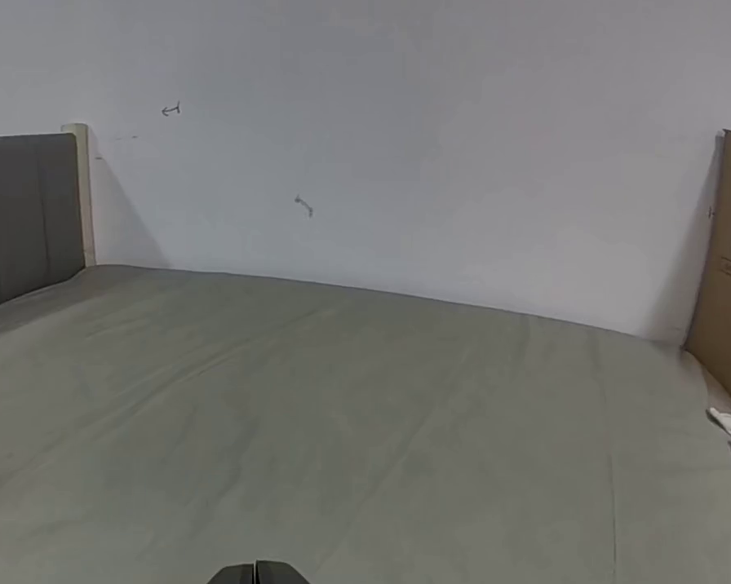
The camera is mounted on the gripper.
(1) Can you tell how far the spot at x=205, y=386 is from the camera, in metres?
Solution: About 0.525 metres from the camera.
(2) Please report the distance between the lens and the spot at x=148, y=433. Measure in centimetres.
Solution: It's 41.2 centimetres away.
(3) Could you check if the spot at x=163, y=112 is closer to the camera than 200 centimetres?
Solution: yep
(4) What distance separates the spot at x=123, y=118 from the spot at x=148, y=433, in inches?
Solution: Best guess: 37.1 inches.
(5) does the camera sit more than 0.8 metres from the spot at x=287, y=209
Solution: yep
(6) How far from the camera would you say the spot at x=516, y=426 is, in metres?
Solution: I'd estimate 0.519 metres.
